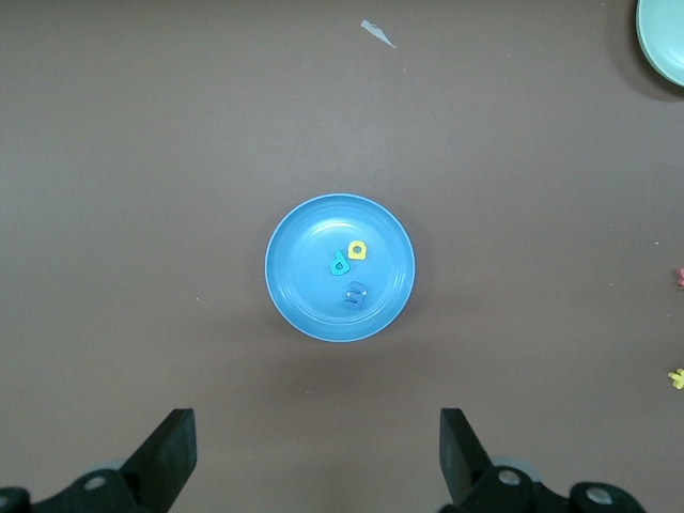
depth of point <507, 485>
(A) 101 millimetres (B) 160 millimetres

A

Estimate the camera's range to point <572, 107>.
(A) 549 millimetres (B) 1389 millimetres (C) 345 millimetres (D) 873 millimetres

A

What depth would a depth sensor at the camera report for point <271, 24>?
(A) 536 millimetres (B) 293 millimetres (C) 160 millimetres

A

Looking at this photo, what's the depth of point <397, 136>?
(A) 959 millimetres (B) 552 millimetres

B

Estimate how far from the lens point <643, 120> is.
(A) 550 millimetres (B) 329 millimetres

A

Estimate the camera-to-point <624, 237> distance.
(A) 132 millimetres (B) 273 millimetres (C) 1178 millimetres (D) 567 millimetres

D

